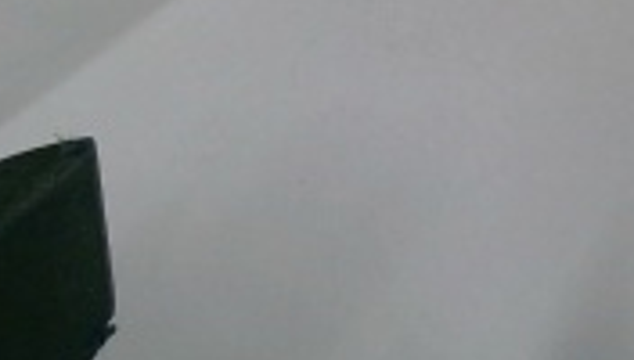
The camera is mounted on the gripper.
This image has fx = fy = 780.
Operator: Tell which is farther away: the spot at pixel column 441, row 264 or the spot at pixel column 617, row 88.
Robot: The spot at pixel column 617, row 88
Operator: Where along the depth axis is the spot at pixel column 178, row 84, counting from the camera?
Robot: 198 mm
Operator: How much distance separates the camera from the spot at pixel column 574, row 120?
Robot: 193 mm
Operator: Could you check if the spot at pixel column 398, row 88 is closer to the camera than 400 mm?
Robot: Yes
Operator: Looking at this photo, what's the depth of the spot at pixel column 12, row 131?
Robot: 188 mm
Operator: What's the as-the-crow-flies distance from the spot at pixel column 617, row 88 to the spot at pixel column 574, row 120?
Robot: 19 mm
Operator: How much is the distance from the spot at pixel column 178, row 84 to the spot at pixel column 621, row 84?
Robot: 116 mm
